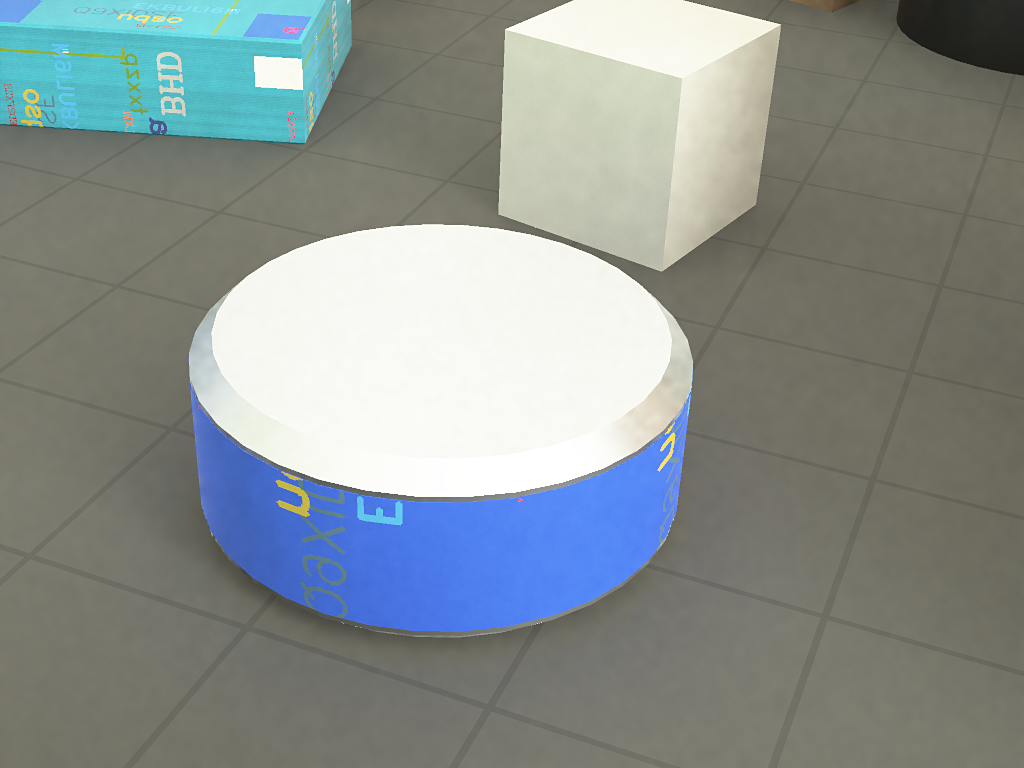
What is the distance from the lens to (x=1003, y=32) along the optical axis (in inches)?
18.01

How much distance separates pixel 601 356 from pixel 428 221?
12.8 centimetres

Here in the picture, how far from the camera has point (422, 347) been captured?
240 millimetres

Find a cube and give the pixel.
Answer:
(635, 123)

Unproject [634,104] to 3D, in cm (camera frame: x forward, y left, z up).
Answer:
(32.5, -2.7, 6.2)

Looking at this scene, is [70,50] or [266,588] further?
[70,50]

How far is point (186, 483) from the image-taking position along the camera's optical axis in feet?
0.87

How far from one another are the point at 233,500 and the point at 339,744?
0.04 m

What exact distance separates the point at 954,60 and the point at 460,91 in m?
0.16

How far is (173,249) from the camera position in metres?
0.34

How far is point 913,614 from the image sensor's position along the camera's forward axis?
241 mm

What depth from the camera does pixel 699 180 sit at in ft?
1.11

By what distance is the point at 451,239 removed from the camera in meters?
0.27

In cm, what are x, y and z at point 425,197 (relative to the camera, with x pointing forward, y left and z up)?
(36.9, 2.2, 4.7)

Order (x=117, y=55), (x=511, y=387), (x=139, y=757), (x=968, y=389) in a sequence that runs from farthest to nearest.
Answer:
(x=117, y=55) > (x=968, y=389) > (x=511, y=387) > (x=139, y=757)

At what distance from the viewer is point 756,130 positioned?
35.7 centimetres

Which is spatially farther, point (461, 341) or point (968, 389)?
point (968, 389)

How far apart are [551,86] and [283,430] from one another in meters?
0.15
